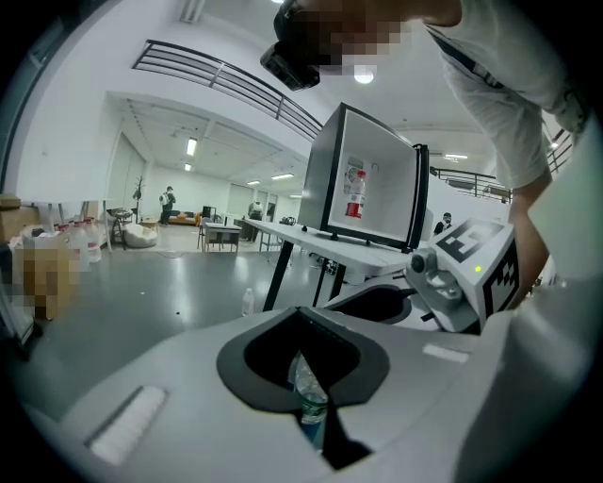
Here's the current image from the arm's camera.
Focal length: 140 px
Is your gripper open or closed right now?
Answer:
It looks closed around a clear bottle.
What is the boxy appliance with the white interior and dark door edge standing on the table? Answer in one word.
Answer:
Fridge
Measure how much further back the small bottle at (247, 303) is relative to the surface at (373, 197). I need it in meters. No need to be exact. Tell me briefly.
Answer:
Approximately 0.3 m.
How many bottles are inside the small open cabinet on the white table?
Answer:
There is one bottle inside it.
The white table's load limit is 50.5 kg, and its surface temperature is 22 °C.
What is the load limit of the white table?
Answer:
50.5 kg
Pick the farther one: the surface at (197, 223) or the red-labelled bottle at (355, 194). Tell me briefly.
Answer:
I'd go with the surface at (197, 223).
